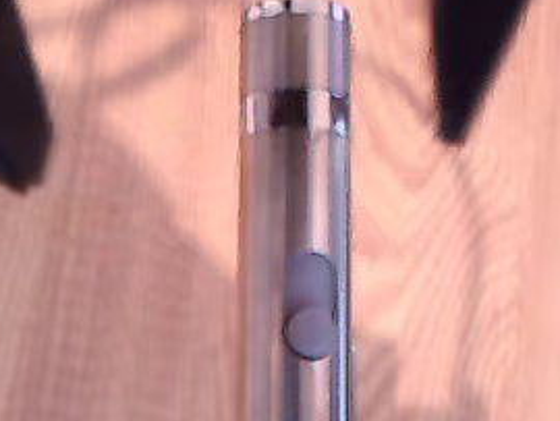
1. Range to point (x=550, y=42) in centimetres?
35.2
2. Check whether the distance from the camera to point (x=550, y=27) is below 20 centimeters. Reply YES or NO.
NO.
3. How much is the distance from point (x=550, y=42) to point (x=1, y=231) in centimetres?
20.8
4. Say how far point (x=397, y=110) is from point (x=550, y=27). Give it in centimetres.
7.4
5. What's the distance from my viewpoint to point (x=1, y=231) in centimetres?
27.6
